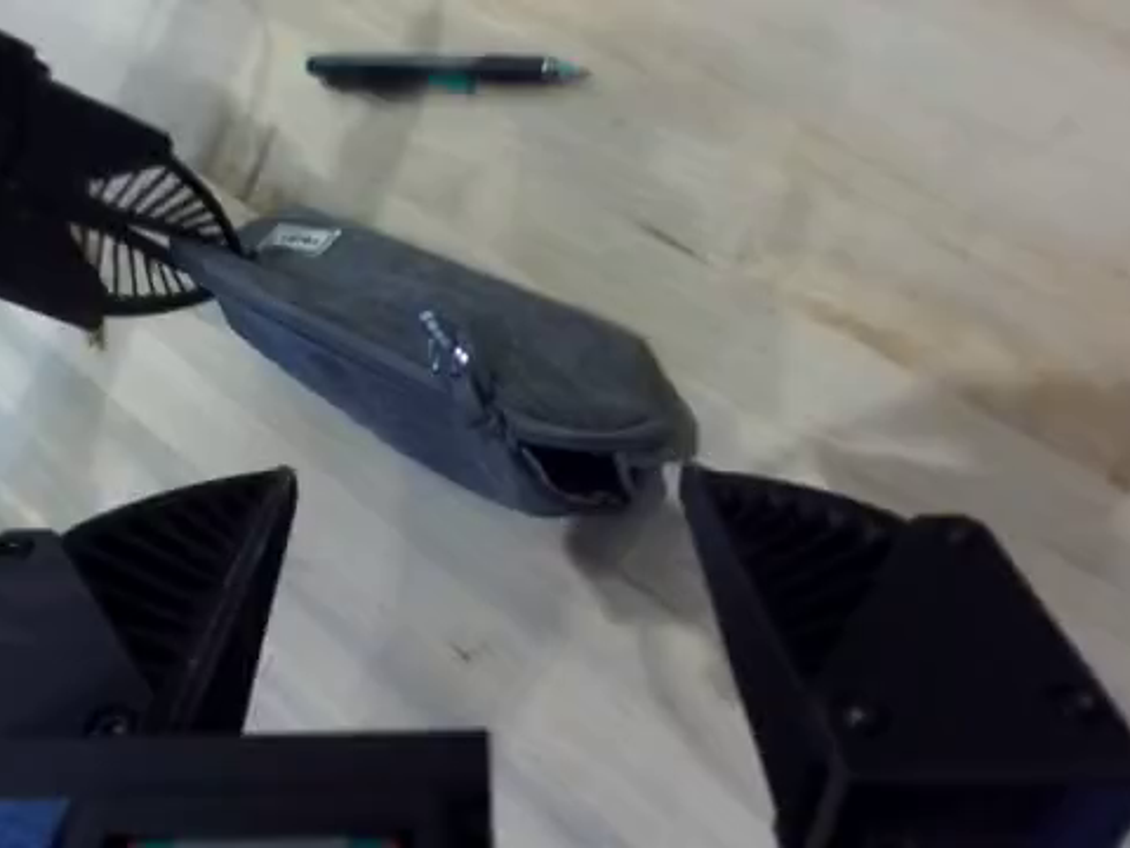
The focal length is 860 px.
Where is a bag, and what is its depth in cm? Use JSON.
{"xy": [495, 380], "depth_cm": 30.7}
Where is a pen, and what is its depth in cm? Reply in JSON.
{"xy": [359, 71], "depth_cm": 42.3}
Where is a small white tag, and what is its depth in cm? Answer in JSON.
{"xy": [290, 236], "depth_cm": 38.6}
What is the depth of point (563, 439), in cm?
30.3
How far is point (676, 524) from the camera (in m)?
0.366
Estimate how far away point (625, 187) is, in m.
0.378
